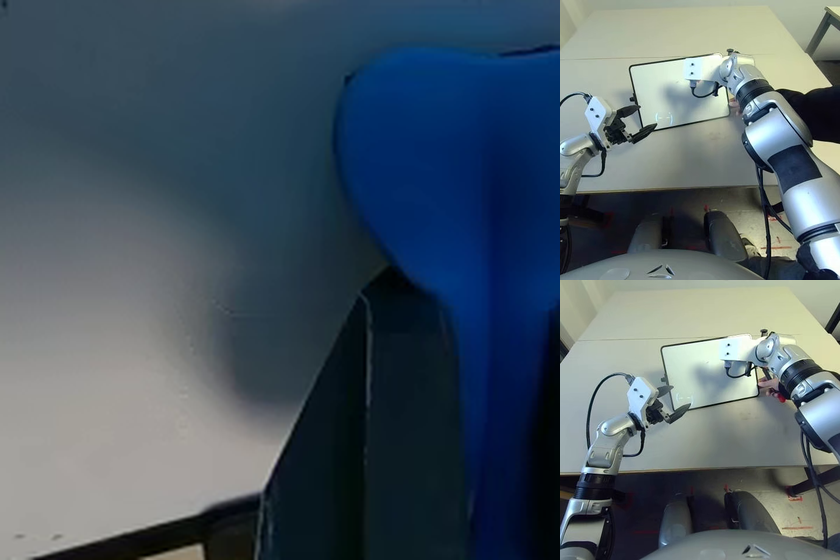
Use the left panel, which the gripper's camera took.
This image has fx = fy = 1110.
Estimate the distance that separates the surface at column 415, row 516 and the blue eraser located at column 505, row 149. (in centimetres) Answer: 4.1 centimetres
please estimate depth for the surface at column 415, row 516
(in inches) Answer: 3.2 inches
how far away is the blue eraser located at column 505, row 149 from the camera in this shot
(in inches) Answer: 4.2 inches
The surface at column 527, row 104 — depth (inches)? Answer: 4.2 inches
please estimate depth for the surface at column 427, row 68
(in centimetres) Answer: 10.7 centimetres
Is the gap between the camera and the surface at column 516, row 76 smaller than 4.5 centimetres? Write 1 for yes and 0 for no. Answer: 0
